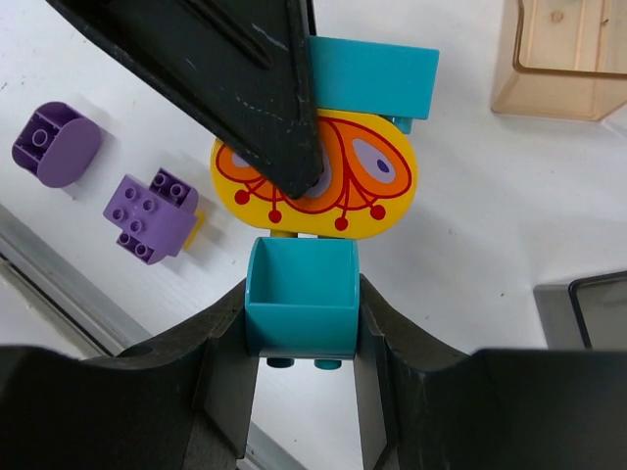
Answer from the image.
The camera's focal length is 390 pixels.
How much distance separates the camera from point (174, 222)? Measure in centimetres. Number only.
25.1
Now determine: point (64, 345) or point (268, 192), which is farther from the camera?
point (64, 345)
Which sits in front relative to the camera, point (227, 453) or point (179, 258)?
point (227, 453)
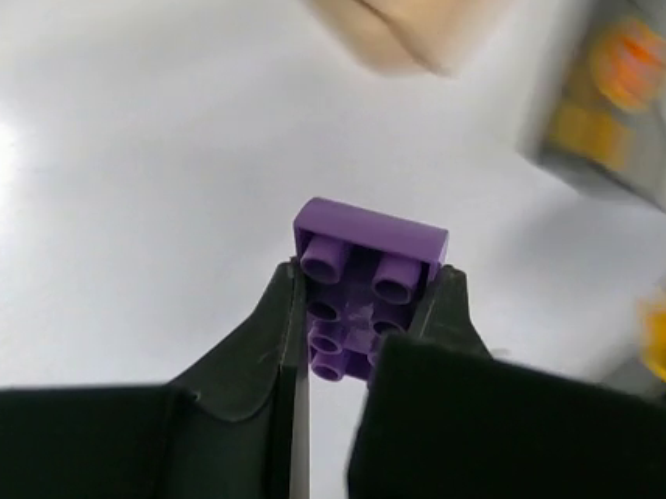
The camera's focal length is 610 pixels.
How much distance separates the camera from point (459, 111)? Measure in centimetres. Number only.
37.3
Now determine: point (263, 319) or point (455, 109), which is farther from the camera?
point (455, 109)
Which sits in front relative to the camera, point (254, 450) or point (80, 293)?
point (254, 450)
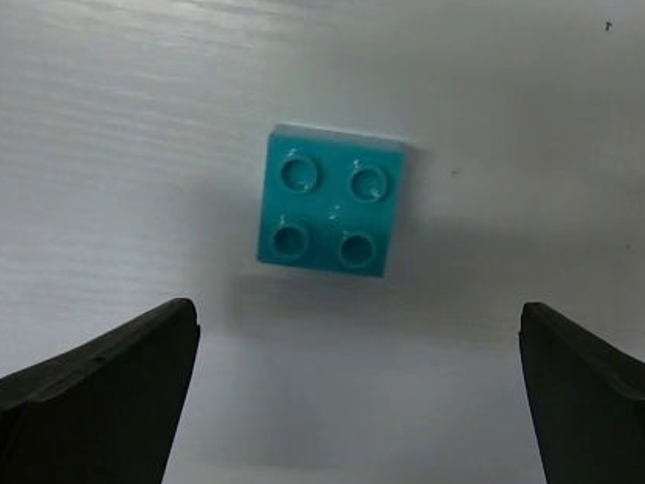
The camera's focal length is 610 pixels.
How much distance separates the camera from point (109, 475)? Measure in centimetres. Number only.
10.7
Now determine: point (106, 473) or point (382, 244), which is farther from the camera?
point (382, 244)
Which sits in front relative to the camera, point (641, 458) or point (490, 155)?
point (641, 458)
